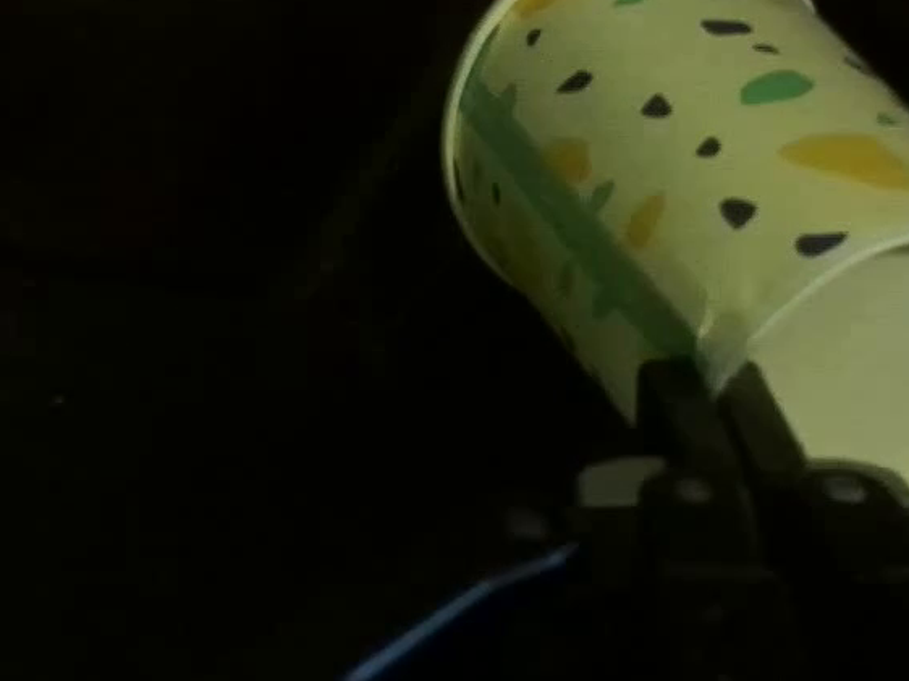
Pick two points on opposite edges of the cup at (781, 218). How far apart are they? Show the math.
Physical span ≈ 6.4 cm
Edges: (602, 385), (903, 105)
Span in pixels = sqrt((903 - 602)^2 + (385 - 105)^2) = 411 px
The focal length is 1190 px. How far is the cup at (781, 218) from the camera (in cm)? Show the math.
Depth = focal length * physical span / span in pixels = 1190 * 6.4 / 411 = 18.5 cm
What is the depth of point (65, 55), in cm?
27.8
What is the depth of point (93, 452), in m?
0.249
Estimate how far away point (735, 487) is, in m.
0.124
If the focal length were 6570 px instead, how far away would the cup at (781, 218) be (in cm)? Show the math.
Depth = focal length * physical span / span in pixels = 6570 * 6.4 / 411 = 102.3 cm
